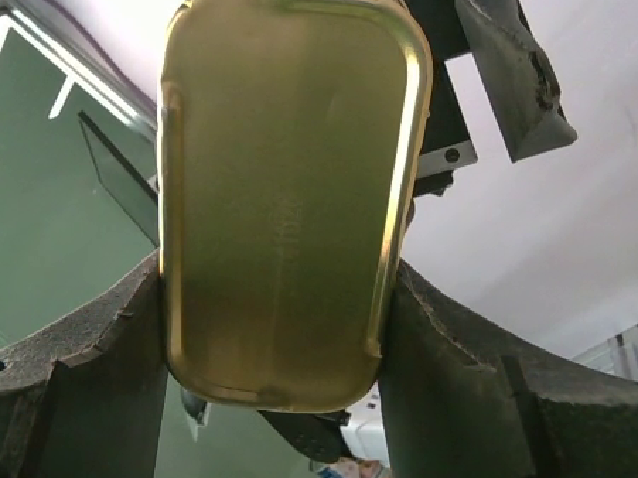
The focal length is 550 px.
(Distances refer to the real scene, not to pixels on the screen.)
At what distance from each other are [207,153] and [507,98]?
0.415ft

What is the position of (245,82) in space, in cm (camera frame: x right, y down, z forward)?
(-1.4, -2.9, 10.2)

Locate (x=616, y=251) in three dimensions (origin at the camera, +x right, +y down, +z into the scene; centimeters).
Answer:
(34.9, 1.3, 67.5)

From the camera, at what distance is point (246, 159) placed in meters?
0.107

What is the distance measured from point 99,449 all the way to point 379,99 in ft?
0.245

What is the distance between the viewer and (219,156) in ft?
0.352

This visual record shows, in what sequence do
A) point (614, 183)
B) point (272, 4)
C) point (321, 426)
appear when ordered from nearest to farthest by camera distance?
1. point (272, 4)
2. point (321, 426)
3. point (614, 183)

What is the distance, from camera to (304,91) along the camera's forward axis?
0.102 m

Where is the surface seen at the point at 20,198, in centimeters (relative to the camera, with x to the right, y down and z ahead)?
(-67.7, -9.0, 120.2)

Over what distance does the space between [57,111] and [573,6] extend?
0.945 m

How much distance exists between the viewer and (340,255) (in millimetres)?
115

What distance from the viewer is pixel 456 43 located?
22.8cm

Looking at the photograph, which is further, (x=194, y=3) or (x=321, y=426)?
(x=321, y=426)

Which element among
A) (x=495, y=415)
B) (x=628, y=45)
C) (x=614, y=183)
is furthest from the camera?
(x=614, y=183)

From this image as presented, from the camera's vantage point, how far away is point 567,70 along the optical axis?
1.933 feet

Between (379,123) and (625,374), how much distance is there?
0.688 m

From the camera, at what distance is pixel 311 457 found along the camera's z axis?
0.535 metres

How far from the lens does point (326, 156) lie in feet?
0.351

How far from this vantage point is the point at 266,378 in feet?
0.418

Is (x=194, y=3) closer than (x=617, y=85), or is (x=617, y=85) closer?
(x=194, y=3)

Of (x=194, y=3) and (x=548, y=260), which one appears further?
(x=548, y=260)

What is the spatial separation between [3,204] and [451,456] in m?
1.366

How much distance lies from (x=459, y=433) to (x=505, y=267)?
0.683 metres
